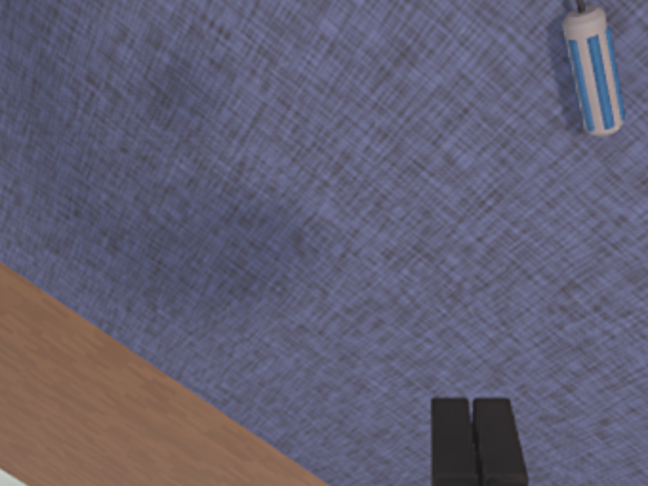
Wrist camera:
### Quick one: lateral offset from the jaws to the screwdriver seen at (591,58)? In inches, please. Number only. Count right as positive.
+2.9

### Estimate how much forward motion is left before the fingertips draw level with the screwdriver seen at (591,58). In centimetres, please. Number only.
20.7

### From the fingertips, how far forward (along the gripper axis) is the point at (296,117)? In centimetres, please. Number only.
29.3

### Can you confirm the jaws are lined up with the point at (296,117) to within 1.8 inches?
no

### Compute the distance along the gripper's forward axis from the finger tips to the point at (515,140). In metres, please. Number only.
0.254

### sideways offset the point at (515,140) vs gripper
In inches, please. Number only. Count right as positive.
+1.8

